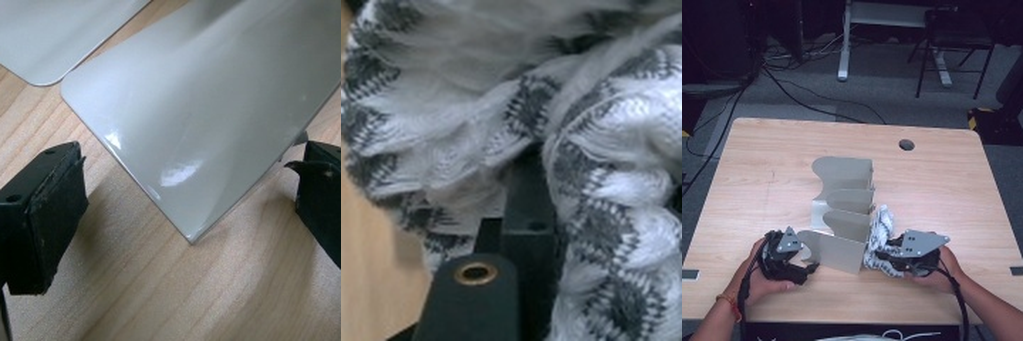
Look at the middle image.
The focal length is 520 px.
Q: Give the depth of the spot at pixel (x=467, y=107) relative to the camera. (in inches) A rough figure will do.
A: Its depth is about 4 inches.
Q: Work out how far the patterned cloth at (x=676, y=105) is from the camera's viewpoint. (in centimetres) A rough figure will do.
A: Around 7 centimetres.
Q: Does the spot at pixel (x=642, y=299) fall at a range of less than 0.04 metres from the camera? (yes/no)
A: No.
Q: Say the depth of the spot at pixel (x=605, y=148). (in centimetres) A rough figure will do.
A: 7 centimetres or so.
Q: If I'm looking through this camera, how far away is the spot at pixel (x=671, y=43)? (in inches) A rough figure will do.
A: Roughly 3 inches.
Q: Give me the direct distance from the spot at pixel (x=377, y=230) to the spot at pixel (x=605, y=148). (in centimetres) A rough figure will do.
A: ~12 centimetres
